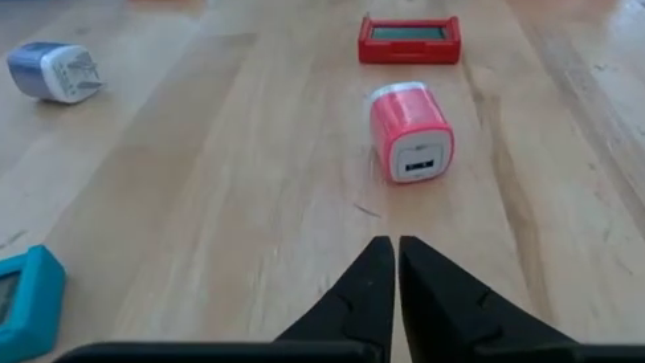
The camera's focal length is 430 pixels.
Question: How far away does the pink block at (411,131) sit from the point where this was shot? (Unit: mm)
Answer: 166

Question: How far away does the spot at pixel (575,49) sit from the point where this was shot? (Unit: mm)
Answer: 256

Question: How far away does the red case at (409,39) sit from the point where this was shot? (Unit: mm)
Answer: 255

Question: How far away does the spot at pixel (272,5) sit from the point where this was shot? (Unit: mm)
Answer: 355

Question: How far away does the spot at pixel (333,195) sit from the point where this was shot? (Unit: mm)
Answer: 184

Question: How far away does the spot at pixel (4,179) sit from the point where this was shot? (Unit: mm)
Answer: 216

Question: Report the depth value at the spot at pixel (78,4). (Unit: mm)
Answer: 400

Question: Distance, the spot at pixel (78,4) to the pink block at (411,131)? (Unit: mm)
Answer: 375

